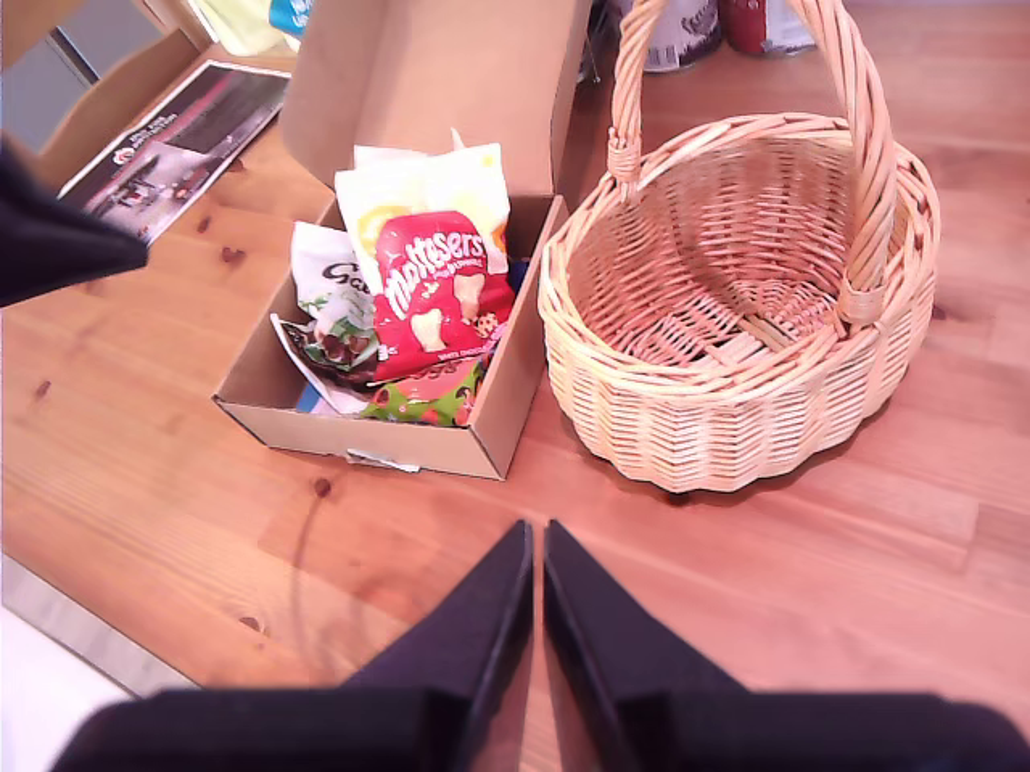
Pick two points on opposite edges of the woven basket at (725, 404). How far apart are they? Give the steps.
Actual size ≈ 19.6 cm
Opposite edges: (547, 246), (937, 246)
Size in the image = 937 − 547 = 390 px
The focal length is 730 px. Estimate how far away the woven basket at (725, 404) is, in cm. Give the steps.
Depth = focal length × actual size / size in the image = 730 × 19.6 / 390 = 36.7 cm
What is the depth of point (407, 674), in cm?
8.1
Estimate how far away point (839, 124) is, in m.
0.415
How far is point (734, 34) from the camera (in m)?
0.660
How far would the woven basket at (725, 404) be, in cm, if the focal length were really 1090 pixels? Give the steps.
Depth = focal length × actual size / size in the image = 1090 × 19.6 / 390 = 54.8 cm
